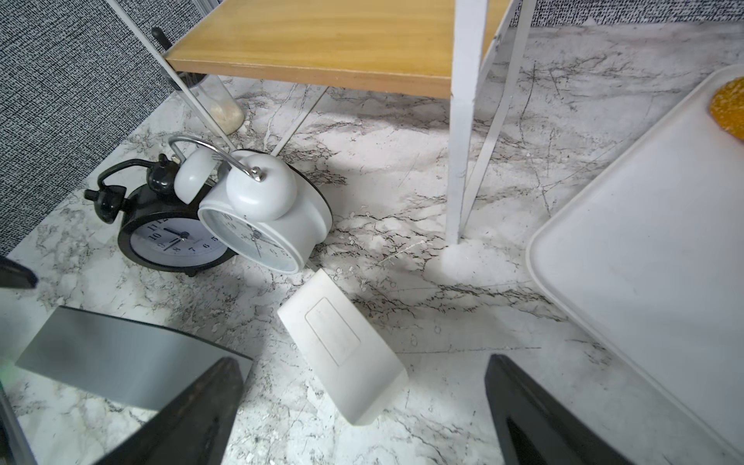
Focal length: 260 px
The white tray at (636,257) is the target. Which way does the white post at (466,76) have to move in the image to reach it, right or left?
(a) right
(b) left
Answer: (a) right
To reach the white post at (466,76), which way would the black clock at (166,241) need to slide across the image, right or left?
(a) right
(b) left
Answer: (a) right
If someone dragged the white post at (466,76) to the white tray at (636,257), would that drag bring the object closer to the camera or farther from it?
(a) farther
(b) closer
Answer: (a) farther
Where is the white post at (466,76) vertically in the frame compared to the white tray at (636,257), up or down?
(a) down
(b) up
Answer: (b) up
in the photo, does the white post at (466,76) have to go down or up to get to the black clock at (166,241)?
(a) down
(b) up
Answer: (a) down
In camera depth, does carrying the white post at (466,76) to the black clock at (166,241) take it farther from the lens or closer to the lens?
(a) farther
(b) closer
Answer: (a) farther
